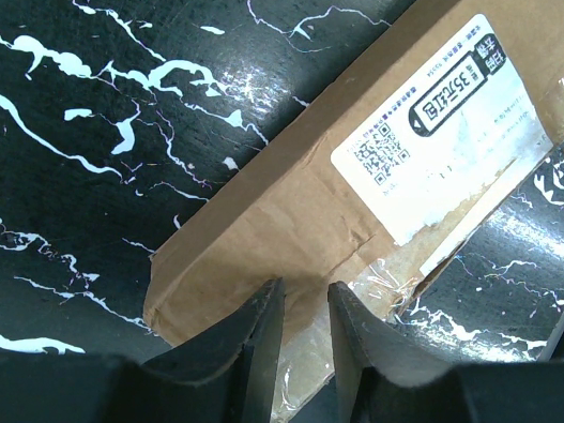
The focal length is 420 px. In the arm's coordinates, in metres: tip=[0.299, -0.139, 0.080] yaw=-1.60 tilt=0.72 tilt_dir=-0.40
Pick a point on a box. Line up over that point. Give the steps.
Box: at (304, 216)
Going straight down, the gripper lands at: (301, 289)
Gap right in the picture ≈ 0.001 m
Gap up in the picture ≈ 0.026 m
Picture right, in the arm's axes = (cos(yaw), sin(yaw)) = (cos(-1.60), sin(-1.60)) = (-0.029, -1.000)
Picture up, in the arm's axes = (-sin(yaw), cos(yaw)) = (1.000, -0.029)
Move = gap right * picture right + gap up * picture up = 0.001 * (-0.029, -1.000) + 0.026 * (1.000, -0.029) = (0.026, -0.002) m
New position = tip + move = (0.299, -0.139) + (0.026, -0.002) = (0.325, -0.141) m
Distance to move = sqrt(0.026^2 + (-0.002)^2) = 0.026 m
Lined up already (within 0.02 m)? 0.026 >= 0.02, so no
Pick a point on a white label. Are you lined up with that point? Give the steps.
White label: at (440, 140)
Going straight down, the gripper lands at: (301, 289)
Gap right in the picture ≈ 0.051 m
Gap up in the picture ≈ 0.053 m
Picture right, in the arm's axes = (cos(yaw), sin(yaw)) = (cos(-1.60), sin(-1.60)) = (-0.029, -1.000)
Picture up, in the arm's axes = (-sin(yaw), cos(yaw)) = (1.000, -0.029)
Move = gap right * picture right + gap up * picture up = 0.051 * (-0.029, -1.000) + 0.053 * (1.000, -0.029) = (0.052, -0.053) m
New position = tip + move = (0.299, -0.139) + (0.052, -0.053) = (0.351, -0.192) m
Distance to move = sqrt(0.052^2 + (-0.053)^2) = 0.074 m
Lined up (within 0.02 m)? 0.074 >= 0.02, so no
